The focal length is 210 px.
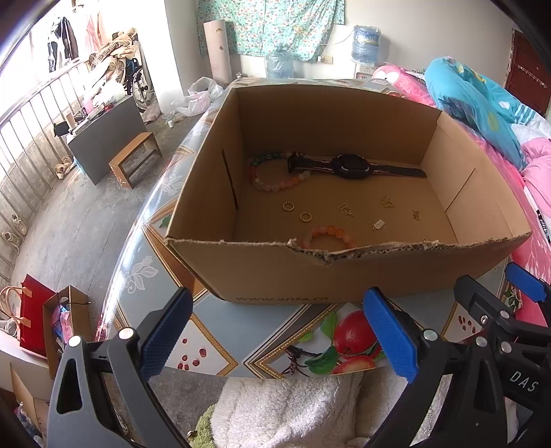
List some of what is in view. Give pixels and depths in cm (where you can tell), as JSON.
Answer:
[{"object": "table", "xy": [241, 344], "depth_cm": 16.4}, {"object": "orange bead bracelet", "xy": [329, 235]}, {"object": "open cardboard box", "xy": [276, 275], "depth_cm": 11.8}, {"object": "multicoloured bead bracelet", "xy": [276, 177]}, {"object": "black watch", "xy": [351, 166], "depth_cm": 26.0}, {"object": "white fluffy cloth", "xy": [286, 410], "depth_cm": 15.4}]

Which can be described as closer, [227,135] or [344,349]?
[344,349]

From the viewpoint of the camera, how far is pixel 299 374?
0.495 ft

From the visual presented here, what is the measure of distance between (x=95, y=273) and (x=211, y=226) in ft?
3.25

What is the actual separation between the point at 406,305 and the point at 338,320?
73mm

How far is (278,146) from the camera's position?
0.926ft

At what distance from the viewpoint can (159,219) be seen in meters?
0.24

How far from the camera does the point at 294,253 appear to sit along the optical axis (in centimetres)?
9.2

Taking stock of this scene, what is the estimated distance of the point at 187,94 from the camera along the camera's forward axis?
1.41 m

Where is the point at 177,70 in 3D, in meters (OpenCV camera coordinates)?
(-0.790, -1.310, 1.202)

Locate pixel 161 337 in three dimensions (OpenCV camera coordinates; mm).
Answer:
(-46, 43, 70)

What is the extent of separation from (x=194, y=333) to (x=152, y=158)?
1.32m

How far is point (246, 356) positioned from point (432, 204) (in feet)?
0.98

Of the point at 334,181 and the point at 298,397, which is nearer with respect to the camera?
the point at 298,397

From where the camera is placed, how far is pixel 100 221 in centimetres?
87.2

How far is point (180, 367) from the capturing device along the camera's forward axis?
15.0cm

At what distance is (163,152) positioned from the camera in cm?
114.9

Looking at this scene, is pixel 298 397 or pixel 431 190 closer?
pixel 298 397
